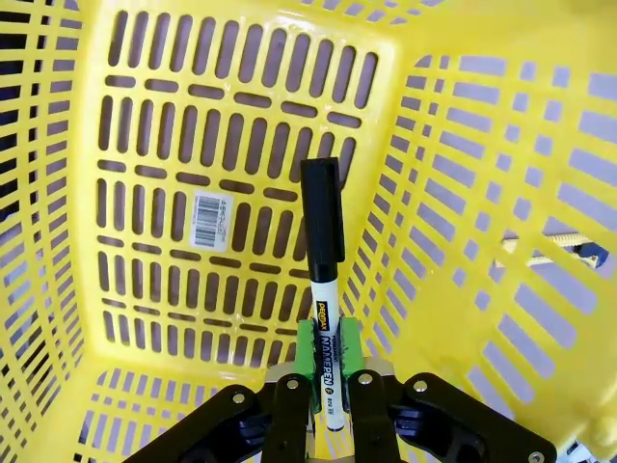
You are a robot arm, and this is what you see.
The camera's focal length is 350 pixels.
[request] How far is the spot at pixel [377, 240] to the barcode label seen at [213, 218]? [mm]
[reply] 102 millimetres
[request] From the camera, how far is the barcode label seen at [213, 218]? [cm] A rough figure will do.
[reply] 22 centimetres
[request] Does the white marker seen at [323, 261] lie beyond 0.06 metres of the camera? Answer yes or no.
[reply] yes
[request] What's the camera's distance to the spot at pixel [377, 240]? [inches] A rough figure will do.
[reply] 8 inches
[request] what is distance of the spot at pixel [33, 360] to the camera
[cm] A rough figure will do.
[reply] 17 centimetres
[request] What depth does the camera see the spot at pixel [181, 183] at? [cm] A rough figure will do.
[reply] 21 centimetres
